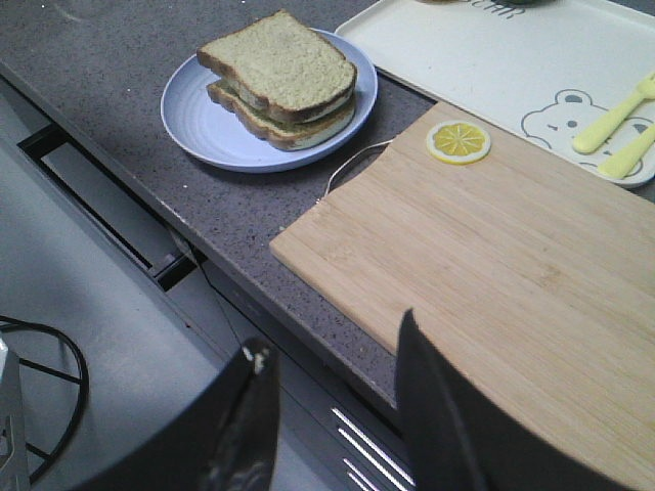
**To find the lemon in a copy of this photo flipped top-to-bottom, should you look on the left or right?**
Right

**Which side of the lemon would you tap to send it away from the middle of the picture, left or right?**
Left

